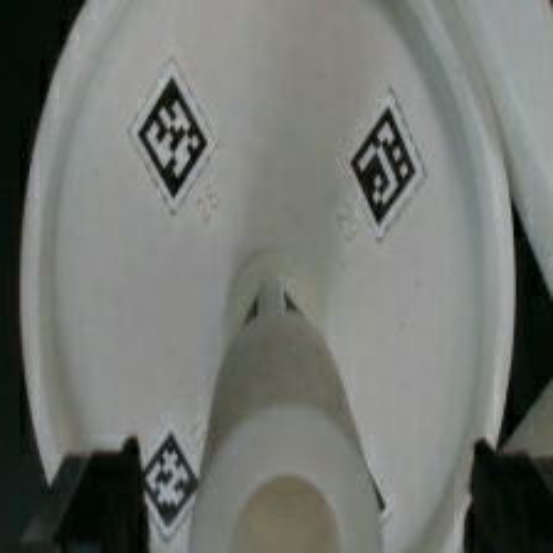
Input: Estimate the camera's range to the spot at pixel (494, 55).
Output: 14.7 cm
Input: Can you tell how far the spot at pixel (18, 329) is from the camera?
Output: 17.2 cm
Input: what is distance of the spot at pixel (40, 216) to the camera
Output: 15.2 cm
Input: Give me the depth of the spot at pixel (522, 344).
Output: 18.1 cm
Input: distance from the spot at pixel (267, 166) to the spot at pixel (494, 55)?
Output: 9.0 cm
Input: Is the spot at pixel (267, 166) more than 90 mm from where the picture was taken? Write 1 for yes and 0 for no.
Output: 1
